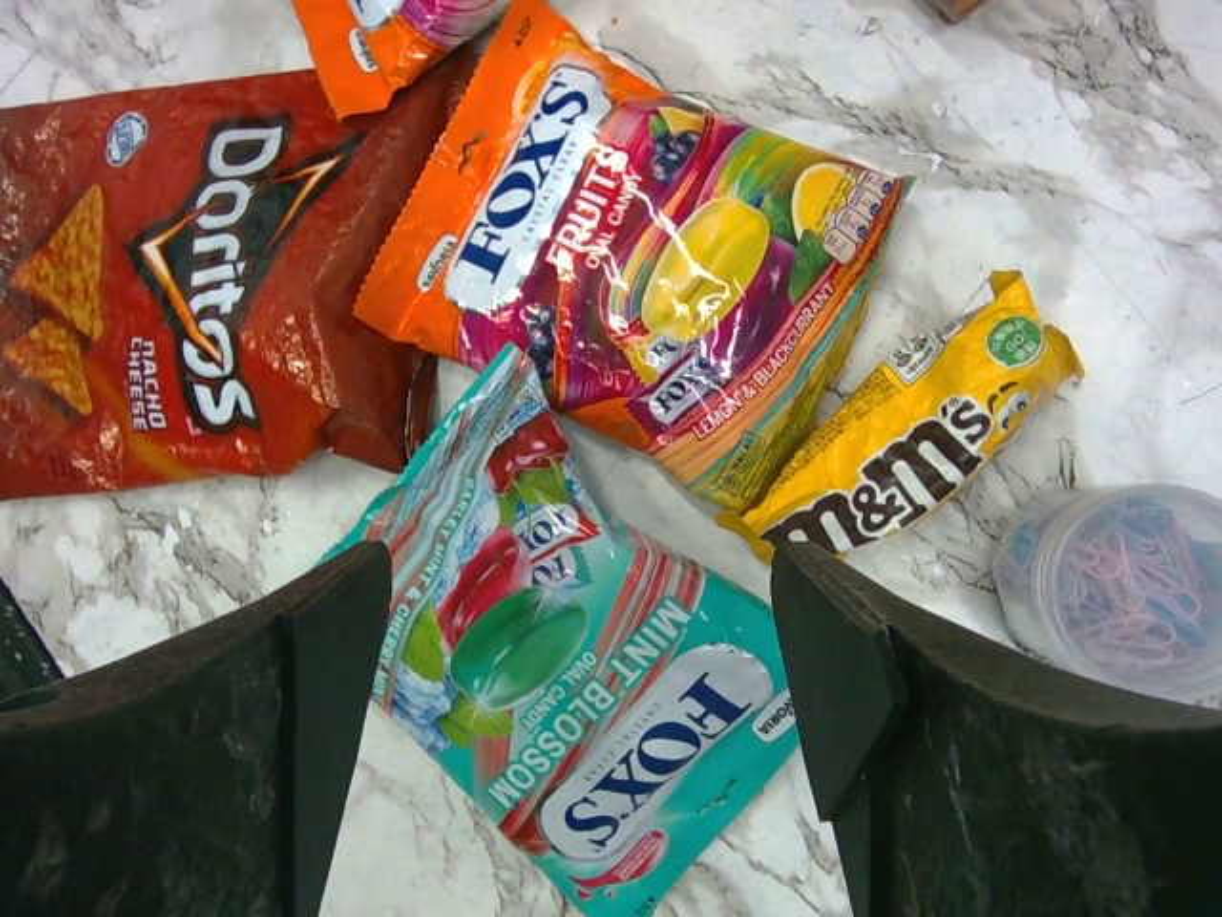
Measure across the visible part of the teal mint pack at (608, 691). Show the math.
Real span ≈ 16.6 cm
Opposite edges: (401, 478), (732, 819)
Apparent span = √((732 - 401)² + (819 - 478)²) = 475 px
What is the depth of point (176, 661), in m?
0.087
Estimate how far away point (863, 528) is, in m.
0.238
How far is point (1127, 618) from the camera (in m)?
0.215
